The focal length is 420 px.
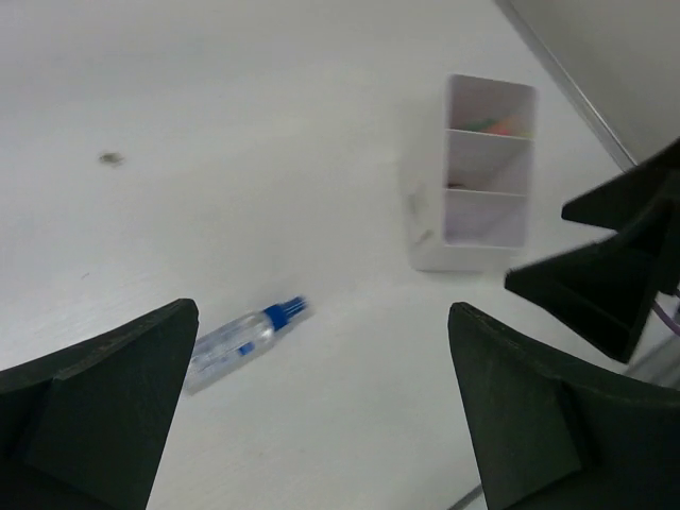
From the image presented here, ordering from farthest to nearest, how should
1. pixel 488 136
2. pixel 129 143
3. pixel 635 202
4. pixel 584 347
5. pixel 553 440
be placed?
1. pixel 584 347
2. pixel 129 143
3. pixel 488 136
4. pixel 635 202
5. pixel 553 440

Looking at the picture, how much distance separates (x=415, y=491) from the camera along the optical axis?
1.193 feet

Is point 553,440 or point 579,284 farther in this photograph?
point 579,284

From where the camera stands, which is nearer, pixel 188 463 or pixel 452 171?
pixel 188 463

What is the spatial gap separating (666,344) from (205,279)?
0.530 m

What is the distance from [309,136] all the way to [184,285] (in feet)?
0.722

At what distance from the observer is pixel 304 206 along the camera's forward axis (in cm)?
44.2

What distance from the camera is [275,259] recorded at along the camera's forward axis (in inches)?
16.25

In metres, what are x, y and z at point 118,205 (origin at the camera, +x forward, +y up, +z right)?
(0.396, 0.054, -0.208)

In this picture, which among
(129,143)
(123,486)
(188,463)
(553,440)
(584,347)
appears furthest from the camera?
(584,347)

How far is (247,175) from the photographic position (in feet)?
1.443

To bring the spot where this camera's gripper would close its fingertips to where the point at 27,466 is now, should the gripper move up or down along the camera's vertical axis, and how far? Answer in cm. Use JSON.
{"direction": "down", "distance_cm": 1.7}

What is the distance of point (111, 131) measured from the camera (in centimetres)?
42.2

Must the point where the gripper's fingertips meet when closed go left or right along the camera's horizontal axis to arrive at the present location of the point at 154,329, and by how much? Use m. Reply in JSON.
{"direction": "left", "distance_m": 0.045}

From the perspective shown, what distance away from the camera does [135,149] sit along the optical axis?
1.381 ft

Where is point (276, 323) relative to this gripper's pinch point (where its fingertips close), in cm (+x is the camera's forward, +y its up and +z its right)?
(22.0, -3.8, -4.7)

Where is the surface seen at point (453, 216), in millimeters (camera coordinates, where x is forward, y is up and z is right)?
(424, 47, 120)

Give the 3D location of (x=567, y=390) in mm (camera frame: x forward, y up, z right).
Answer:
(74, -23, 42)

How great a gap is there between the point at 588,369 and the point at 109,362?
0.104 m

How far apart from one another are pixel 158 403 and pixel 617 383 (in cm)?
11.3

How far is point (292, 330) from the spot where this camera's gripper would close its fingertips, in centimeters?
24.9

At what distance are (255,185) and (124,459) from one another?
0.364 m

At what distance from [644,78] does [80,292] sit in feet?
2.602

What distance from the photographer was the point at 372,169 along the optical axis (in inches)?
18.94

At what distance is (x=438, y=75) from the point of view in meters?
0.564

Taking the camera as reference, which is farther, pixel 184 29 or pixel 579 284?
pixel 184 29

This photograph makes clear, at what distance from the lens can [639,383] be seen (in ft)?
0.259
